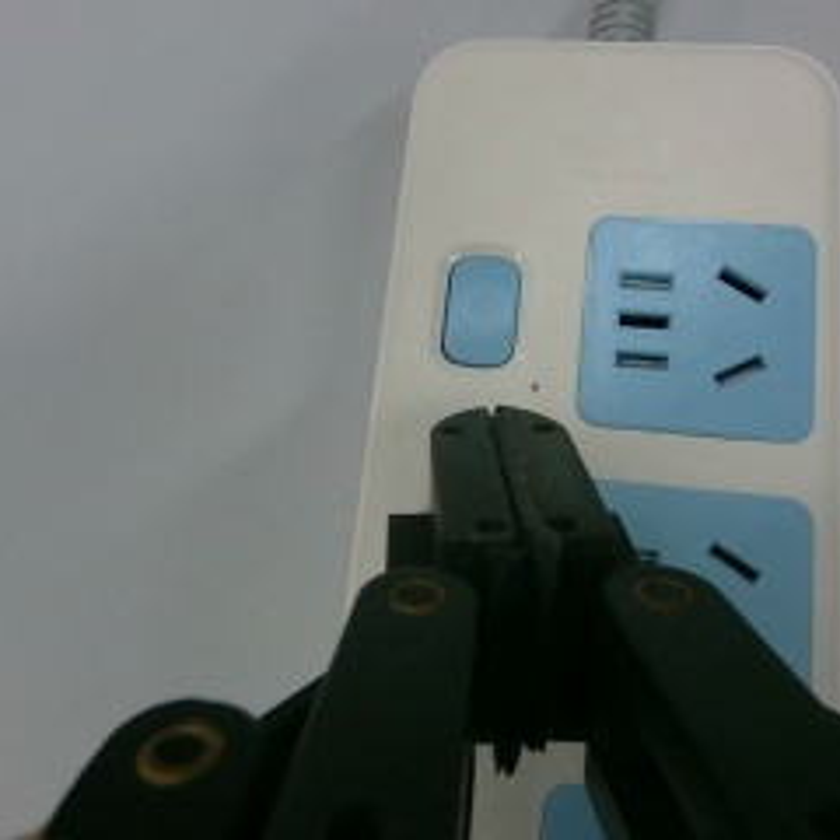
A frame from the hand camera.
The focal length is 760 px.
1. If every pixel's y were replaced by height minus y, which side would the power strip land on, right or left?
right
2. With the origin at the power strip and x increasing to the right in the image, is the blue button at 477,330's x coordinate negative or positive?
negative
